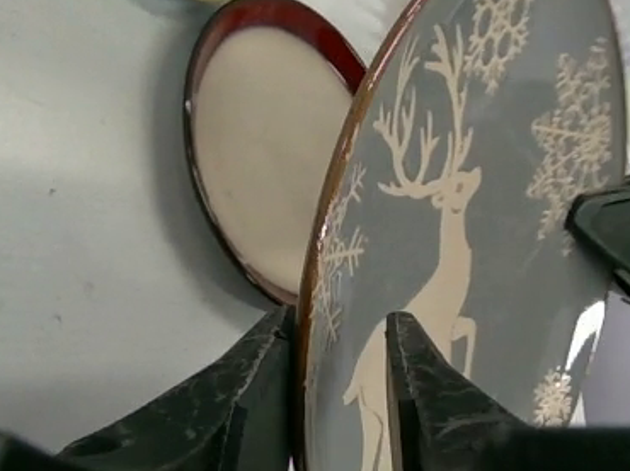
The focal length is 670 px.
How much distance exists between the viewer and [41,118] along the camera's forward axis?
302 mm

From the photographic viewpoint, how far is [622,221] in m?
0.27

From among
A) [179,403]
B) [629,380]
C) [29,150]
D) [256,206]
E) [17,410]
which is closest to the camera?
[179,403]

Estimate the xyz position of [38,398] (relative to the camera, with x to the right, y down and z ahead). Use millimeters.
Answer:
(-112, 67, 279)

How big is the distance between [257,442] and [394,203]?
0.08 metres

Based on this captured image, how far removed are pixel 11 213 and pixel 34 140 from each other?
0.114ft

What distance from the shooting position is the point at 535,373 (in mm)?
263

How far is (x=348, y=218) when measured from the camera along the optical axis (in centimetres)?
14.6

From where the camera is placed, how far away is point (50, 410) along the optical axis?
28.2cm

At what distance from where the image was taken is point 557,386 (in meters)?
0.28

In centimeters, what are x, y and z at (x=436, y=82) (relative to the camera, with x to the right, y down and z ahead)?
(3.1, -3.9, 16.8)

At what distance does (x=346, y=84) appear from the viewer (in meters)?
0.48

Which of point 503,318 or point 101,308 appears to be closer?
point 503,318

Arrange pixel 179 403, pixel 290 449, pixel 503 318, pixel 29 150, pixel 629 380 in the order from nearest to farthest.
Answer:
pixel 179 403, pixel 290 449, pixel 503 318, pixel 29 150, pixel 629 380

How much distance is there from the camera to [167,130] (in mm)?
355

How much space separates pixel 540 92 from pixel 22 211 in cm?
21.2

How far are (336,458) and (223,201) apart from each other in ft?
0.78

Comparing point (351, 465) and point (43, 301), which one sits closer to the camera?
point (351, 465)

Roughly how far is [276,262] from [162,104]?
112mm

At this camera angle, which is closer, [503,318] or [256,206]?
[503,318]

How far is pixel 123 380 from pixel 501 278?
17.9 centimetres

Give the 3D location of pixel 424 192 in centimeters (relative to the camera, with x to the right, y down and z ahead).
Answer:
(3.0, -1.1, 17.9)

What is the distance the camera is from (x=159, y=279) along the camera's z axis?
33.6 centimetres
